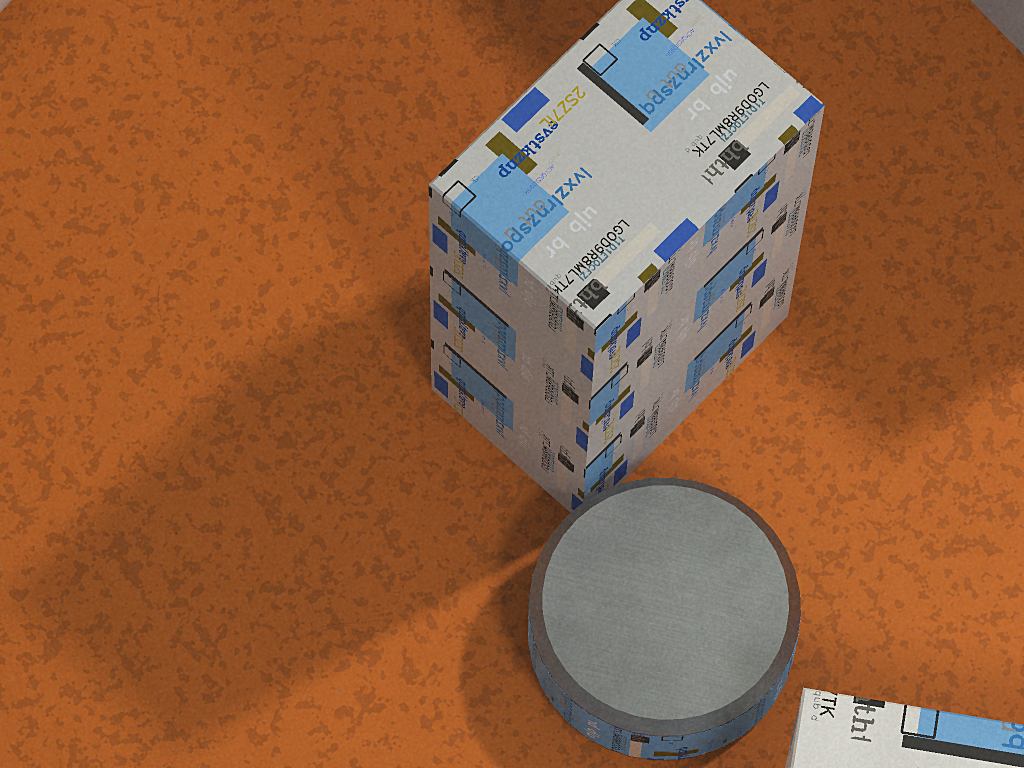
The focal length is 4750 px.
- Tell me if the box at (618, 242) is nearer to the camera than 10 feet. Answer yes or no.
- yes
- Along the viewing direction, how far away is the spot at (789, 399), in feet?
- 5.1 feet
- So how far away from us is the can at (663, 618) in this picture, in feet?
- 4.8 feet
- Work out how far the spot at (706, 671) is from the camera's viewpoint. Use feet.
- 4.8 feet
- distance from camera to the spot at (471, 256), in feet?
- 4.6 feet
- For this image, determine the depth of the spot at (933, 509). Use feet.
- 5.0 feet
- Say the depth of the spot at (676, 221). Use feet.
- 4.5 feet
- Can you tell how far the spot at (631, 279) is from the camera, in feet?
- 4.5 feet
